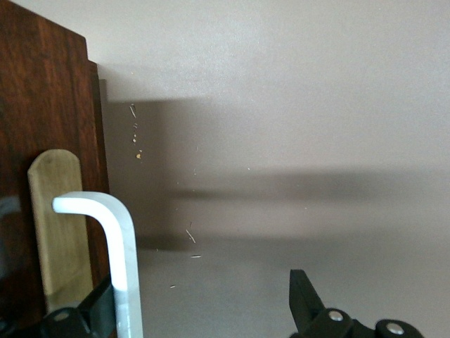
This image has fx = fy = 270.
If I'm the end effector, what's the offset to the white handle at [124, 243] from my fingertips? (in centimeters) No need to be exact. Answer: Head 4 cm to the left, 3 cm up and 4 cm back.
